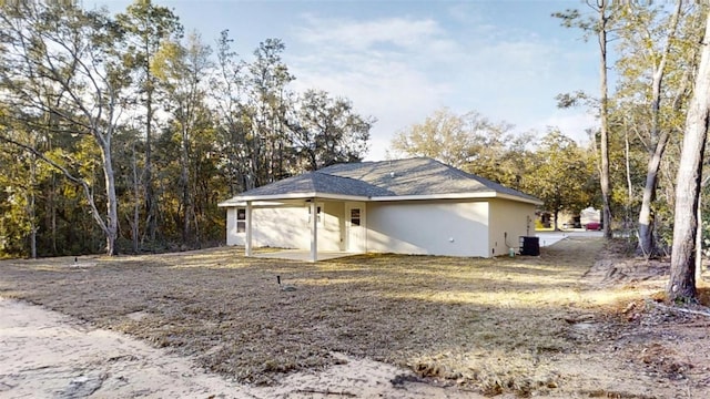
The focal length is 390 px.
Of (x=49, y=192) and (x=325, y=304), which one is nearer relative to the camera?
(x=325, y=304)

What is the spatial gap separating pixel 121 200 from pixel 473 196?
1831cm

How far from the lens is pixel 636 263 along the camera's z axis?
9844 mm

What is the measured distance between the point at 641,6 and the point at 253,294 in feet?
38.0

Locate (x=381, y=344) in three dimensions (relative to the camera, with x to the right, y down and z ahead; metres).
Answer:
(0.28, 1.56, 4.18)

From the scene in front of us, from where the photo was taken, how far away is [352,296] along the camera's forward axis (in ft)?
21.7

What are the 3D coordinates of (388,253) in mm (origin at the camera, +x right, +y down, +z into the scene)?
(1161, 1846, 13266)

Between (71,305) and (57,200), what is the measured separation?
50.7 ft

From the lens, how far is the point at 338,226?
14.2 m

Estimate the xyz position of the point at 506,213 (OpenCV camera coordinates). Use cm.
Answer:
(518, 47, 1323)

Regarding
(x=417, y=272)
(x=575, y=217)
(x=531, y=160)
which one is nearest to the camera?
(x=417, y=272)

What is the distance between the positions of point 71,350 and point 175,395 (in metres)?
1.90

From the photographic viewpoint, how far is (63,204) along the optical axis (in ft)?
60.7

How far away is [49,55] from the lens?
13.0m

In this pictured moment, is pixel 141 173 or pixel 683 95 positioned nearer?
pixel 683 95

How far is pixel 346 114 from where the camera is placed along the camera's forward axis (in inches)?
1088

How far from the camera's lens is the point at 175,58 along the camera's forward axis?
723 inches

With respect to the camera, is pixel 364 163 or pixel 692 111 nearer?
pixel 692 111

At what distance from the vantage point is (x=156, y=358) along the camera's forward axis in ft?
12.6

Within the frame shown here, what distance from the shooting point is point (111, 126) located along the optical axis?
14.6 metres

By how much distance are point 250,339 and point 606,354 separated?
368cm

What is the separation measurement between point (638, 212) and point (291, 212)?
12.8 meters

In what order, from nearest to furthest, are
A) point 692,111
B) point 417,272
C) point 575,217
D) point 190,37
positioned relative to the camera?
point 692,111
point 417,272
point 190,37
point 575,217
